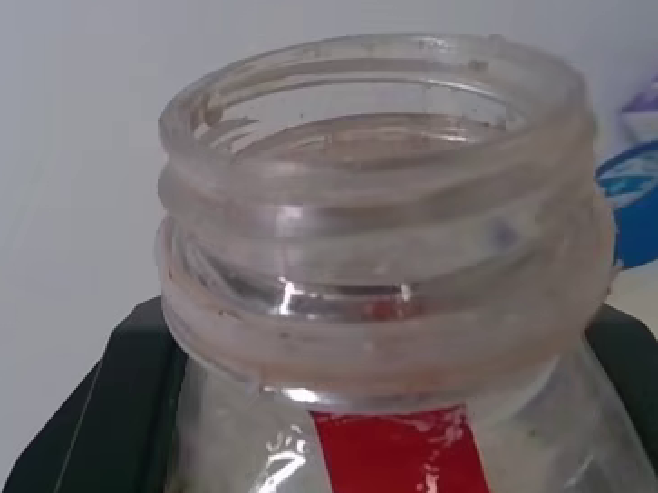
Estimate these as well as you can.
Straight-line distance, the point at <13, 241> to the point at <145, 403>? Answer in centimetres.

Approx. 46.5 cm.

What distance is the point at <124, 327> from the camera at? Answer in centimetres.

Approx. 7.4 cm.

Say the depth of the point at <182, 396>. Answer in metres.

Approx. 0.070 m.

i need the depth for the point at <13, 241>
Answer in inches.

Approx. 19.1 in.

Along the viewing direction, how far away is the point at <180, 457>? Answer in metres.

Approx. 0.067 m.

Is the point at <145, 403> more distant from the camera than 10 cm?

Nope.

